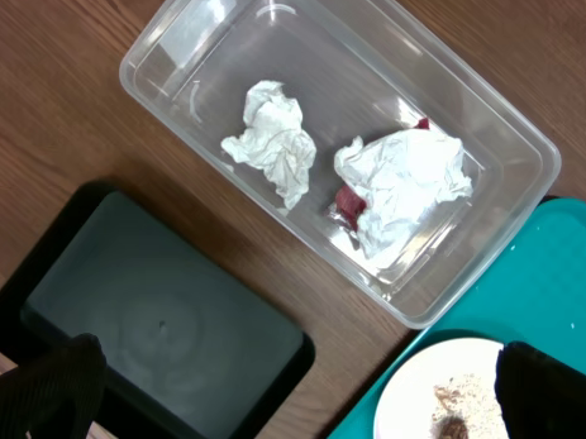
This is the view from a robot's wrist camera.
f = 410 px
For reaching the red wrapper at pixel [351, 208], does the black tray at pixel [151, 305] go up or down in the picture?
up
The red wrapper at pixel [351, 208] doesn't move. Which way, right or left, does the black tray at pixel [151, 305] need to travel in the image to reach it?
right
